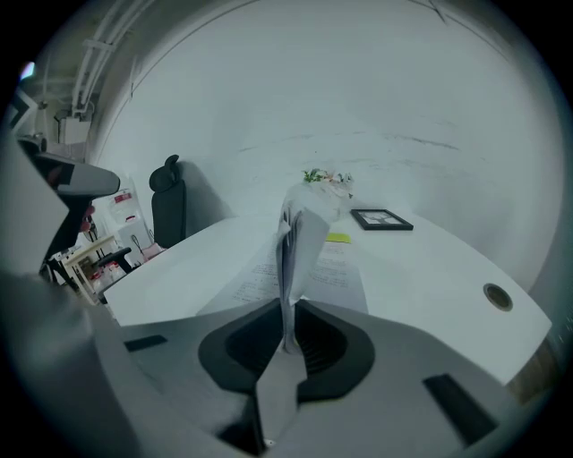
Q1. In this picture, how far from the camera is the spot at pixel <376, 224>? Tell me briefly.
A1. Relative to the camera, the spot at pixel <376, 224> sits at a depth of 354 mm.

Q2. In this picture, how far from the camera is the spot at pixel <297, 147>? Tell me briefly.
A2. Relative to the camera, the spot at pixel <297, 147> sits at a depth of 489 mm.

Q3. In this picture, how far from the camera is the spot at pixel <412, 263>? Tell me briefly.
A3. Relative to the camera, the spot at pixel <412, 263> sits at a depth of 201 mm.

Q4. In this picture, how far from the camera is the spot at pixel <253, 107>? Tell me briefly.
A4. Relative to the camera, the spot at pixel <253, 107> sits at a depth of 454 mm.

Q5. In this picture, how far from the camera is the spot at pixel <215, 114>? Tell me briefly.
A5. Relative to the camera, the spot at pixel <215, 114> sits at a depth of 489 mm.

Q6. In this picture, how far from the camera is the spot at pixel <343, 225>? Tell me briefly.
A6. Relative to the camera, the spot at pixel <343, 225> sits at a depth of 412 mm.

